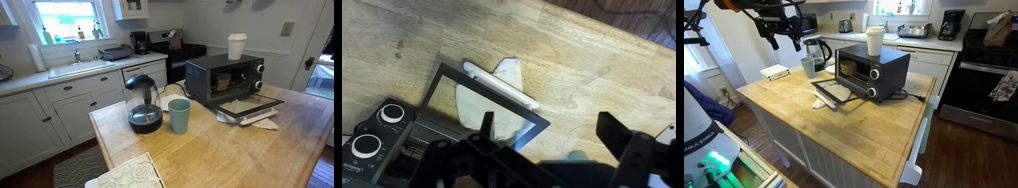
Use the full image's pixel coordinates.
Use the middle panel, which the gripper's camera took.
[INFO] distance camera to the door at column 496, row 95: 16.2 inches.
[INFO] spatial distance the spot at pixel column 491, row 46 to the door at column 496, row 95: 4.3 inches.
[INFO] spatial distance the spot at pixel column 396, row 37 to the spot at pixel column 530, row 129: 14.4 inches.
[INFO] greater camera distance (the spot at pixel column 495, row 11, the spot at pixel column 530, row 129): The spot at pixel column 530, row 129.
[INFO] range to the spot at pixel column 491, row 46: 16.7 inches.
